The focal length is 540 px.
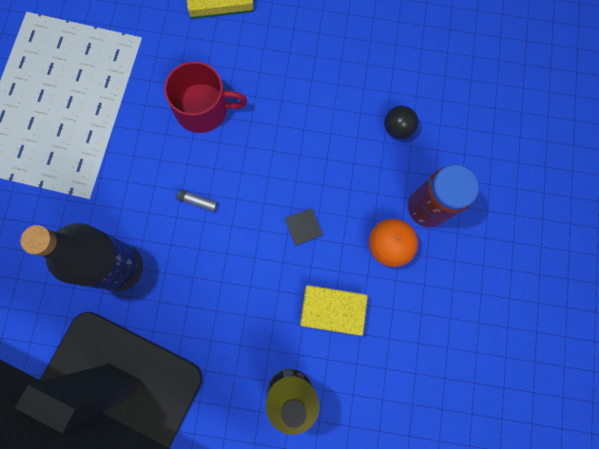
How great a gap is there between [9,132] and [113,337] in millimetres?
386

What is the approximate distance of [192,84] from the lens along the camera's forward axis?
89.3 cm

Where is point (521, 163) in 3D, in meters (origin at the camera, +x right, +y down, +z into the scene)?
(0.370, -0.102, 0.903)

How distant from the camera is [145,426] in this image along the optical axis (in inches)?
31.40

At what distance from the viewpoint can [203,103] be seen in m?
0.895

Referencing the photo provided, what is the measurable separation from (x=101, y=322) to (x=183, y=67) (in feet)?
1.358

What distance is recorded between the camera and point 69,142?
0.877 m

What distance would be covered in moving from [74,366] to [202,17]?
2.011 feet

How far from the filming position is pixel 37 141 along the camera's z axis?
875mm

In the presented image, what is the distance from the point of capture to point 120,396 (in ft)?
2.356

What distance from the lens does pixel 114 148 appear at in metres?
0.879

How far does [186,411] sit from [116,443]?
0.728 feet

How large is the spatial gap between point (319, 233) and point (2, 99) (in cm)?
58.0

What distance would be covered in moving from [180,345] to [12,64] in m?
0.558

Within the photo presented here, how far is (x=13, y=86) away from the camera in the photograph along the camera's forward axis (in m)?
0.890

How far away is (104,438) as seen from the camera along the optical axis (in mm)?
587

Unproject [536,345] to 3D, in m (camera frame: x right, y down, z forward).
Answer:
(0.368, 0.187, 0.852)

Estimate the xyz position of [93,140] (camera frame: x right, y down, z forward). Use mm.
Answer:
(-342, -139, 880)
